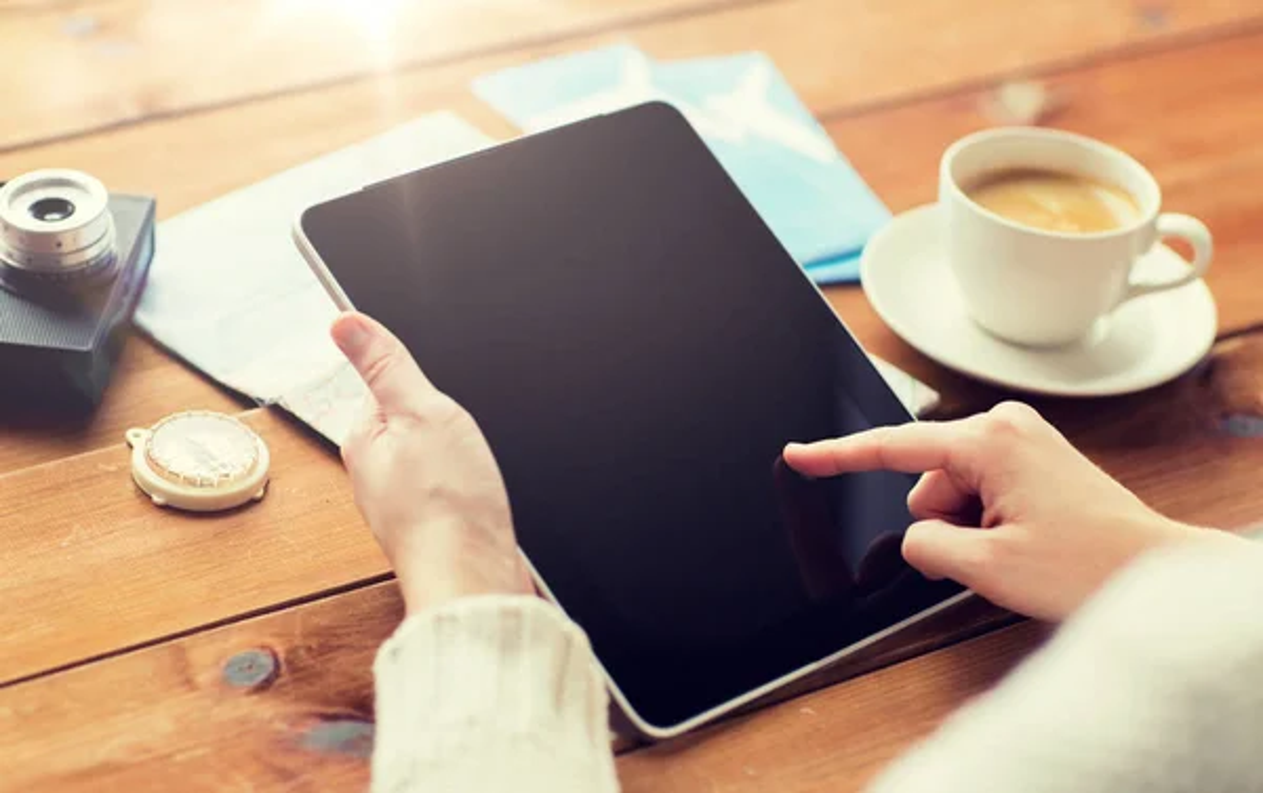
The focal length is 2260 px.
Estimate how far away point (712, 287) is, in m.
0.876
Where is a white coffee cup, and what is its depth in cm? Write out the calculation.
Position in the image: (1045, 259)
Edges: (941, 211), (1203, 272)
Size in pixels = √((1203 − 941)² + (272 − 211)²) = 269 px
True size ≈ 10.6 cm
Depth = focal length × true size / size in pixels = 2260 × 10.6 / 269 = 89.1 cm
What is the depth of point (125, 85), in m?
1.028
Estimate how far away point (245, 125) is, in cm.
101.0
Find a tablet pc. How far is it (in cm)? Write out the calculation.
Position in the image: (643, 400)
Edges: (459, 160), (832, 659)
Size in pixels = √((832 − 459)² + (659 − 160)²) = 623 px
True size ≈ 22.9 cm
Depth = focal length × true size / size in pixels = 2260 × 22.9 / 623 = 83.1 cm
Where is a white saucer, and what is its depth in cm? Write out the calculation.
Position in the image: (1024, 369)
Edges: (864, 285), (1205, 352)
Size in pixels = √((1205 − 864)² + (352 − 285)²) = 348 px
True size ≈ 14.2 cm
Depth = focal length × true size / size in pixels = 2260 × 14.2 / 348 = 92.2 cm
